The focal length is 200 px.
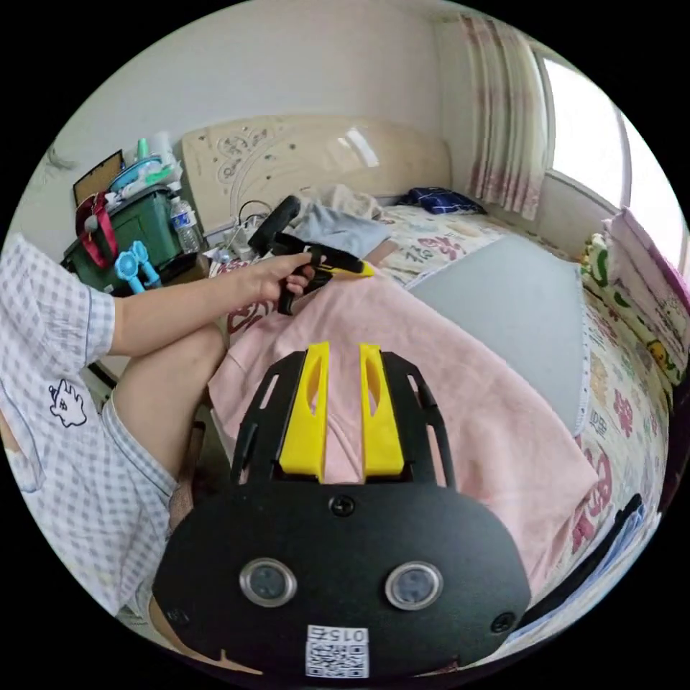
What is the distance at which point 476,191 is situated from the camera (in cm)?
160.1

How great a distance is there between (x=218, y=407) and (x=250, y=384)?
8.4 centimetres

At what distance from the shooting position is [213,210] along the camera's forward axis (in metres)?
1.02

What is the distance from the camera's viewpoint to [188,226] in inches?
32.58

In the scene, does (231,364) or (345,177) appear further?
(345,177)

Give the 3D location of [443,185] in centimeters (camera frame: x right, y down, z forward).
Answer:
(128.7, -205.7, 183.1)

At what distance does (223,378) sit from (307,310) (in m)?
0.23

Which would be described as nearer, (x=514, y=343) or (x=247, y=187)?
(x=514, y=343)

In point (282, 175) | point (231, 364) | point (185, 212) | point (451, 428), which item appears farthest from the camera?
point (282, 175)

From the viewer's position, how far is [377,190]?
1.55 metres

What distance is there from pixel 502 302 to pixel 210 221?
5.513 ft

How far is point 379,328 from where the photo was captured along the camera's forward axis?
0.39m

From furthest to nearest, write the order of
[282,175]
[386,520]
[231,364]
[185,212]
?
[282,175] → [185,212] → [231,364] → [386,520]

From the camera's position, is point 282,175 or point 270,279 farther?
point 282,175

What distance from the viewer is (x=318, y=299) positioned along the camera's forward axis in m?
0.43

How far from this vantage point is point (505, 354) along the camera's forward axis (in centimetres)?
37.5

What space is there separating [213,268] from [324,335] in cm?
78.9

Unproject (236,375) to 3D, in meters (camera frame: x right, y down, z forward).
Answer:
(-0.210, 0.051, 0.375)

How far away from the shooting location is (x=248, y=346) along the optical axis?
1.339 feet

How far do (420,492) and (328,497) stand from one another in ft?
0.09

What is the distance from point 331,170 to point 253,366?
1718mm

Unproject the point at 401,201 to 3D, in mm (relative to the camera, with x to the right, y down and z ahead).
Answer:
(624, -1509, 1683)

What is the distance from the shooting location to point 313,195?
40.37 inches
